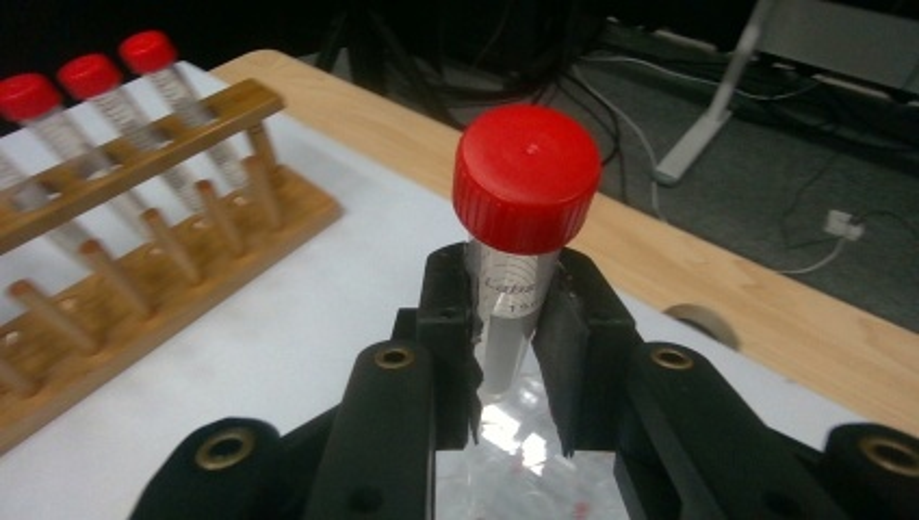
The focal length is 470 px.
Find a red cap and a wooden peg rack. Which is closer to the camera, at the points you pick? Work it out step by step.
Red cap: at (527, 157), depth ≈ 5.4 cm
Wooden peg rack: at (87, 330), depth ≈ 24.5 cm
Comparison: 5.4 < 24.5
Answer: red cap
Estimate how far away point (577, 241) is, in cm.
35.2
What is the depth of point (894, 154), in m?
1.379
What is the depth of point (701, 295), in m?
0.319
